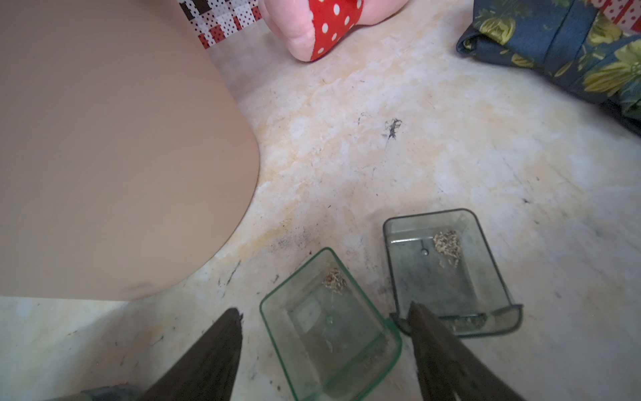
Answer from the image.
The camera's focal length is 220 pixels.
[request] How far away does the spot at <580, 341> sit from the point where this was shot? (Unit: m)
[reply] 0.112 metres
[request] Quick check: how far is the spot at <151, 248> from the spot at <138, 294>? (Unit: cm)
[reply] 6.1 centimetres
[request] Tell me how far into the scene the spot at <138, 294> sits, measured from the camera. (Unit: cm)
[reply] 16.9 centimetres
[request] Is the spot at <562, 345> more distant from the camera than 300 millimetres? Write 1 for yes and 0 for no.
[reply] 0
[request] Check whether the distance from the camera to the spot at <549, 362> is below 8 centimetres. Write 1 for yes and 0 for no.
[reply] 0
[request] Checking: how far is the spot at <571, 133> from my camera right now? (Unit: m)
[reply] 0.160 metres
